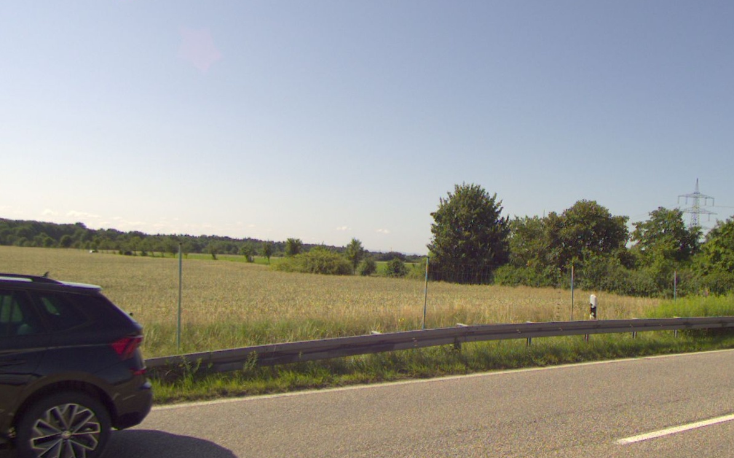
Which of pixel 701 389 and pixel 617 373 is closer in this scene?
pixel 701 389

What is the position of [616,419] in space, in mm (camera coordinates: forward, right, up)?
(6769, 2921, -2127)

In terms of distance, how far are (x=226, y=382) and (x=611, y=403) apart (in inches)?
202

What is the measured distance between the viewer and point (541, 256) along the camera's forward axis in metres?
51.5

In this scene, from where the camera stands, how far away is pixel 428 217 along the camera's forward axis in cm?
6185

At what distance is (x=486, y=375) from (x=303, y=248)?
66404mm

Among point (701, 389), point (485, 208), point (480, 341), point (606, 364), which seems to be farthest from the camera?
point (485, 208)

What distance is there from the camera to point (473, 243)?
2367 inches

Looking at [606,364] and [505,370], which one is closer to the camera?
[505,370]

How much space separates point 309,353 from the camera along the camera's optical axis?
920 cm

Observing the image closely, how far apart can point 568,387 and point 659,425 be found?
231 cm

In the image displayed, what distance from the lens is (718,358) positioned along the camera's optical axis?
12.2m

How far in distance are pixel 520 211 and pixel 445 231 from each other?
17613 millimetres

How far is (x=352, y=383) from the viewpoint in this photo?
900cm

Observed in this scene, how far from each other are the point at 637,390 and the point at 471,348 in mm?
3470

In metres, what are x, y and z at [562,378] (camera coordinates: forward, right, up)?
(9.72, 3.26, -2.37)

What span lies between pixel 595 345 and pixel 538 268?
3901 centimetres

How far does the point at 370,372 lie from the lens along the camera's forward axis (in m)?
9.36

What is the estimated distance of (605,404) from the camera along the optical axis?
7.58m

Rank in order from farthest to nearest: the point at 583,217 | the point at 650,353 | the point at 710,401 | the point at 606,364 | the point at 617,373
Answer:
the point at 583,217, the point at 650,353, the point at 606,364, the point at 617,373, the point at 710,401

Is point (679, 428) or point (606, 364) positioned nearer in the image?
point (679, 428)

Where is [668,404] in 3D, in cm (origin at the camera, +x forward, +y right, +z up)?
(766, 401, -223)

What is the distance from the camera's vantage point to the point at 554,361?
11.5 m
